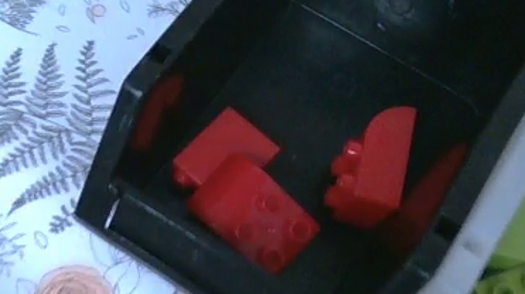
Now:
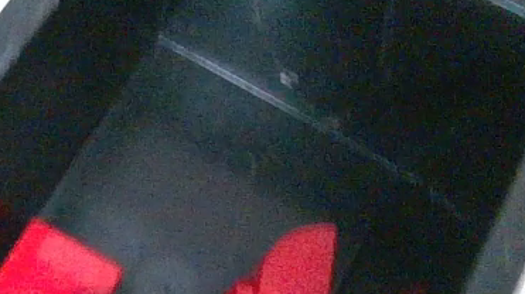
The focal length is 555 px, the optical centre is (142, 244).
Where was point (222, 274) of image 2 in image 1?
[334, 149]
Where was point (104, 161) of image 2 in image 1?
[254, 75]
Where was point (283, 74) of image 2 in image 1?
[379, 21]
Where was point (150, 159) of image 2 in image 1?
[286, 75]
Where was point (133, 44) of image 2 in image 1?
out of view
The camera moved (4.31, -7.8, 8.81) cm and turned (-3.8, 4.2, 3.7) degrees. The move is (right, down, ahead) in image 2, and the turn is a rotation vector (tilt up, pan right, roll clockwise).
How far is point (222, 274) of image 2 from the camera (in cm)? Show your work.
Same point in image 1: (334, 149)
Lens distortion: small
Corrected for the turn = (334, 149) rotated by (3.8, -4.2, -3.7) degrees = (284, 102)
Shift in y = 102 - 274 = -172 px
Pixels from centre = 102 - 244 = -142 px
Depth = (focal length · move down - pixels from centre · move ahead) / shift = (555 · (-7.8) - (-142) · 8.81) / (-172) = (-4329 - (-1251.02)) / (-172) = -3077.98 / (-172) = 17.9 cm
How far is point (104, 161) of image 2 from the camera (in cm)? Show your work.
Same point in image 1: (254, 75)
Lens distortion: small
Corrected for the turn = (254, 75) rotated by (3.8, -4.2, -3.7) degrees = (202, 30)
Shift in y = 30 - 161 = -131 px
Pixels from centre = 30 - 244 = -214 px
Depth = (focal length · move down - pixels from centre · move ahead) / shift = (555 · (-7.8) - (-214) · 8.81) / (-131) = (-4329 - (-1885.34)) / (-131) = -2443.66 / (-131) = 18.7 cm
